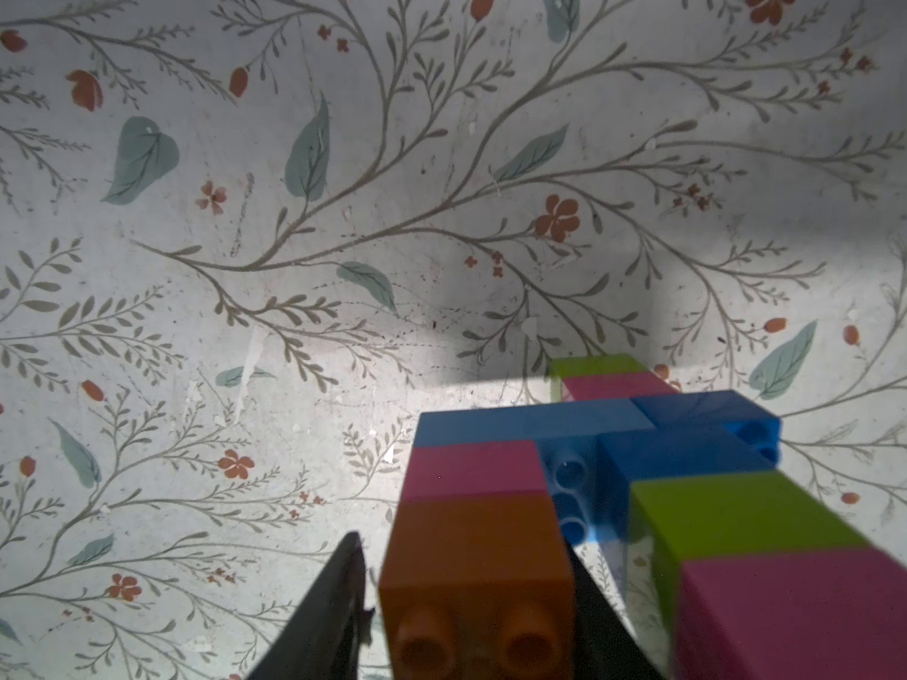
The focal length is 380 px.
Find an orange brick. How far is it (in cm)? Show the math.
Pixel: (475, 579)
Edge pixels: (379, 586), (573, 586)
Size in pixels = 573 − 379 = 194 px
True size ≈ 3.0 cm
Depth = focal length × true size / size in pixels = 380 × 3.0 / 194 = 5.9 cm
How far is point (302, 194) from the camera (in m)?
0.138
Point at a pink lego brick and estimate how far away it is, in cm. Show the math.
Pixel: (498, 468)
Edge pixels: (405, 474), (541, 466)
Size in pixels = √((541 − 405)² + (474 − 466)²) = 136 px
True size ≈ 3.0 cm
Depth = focal length × true size / size in pixels = 380 × 3.0 / 136 = 8.4 cm
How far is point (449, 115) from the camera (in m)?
0.132
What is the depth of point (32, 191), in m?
0.137
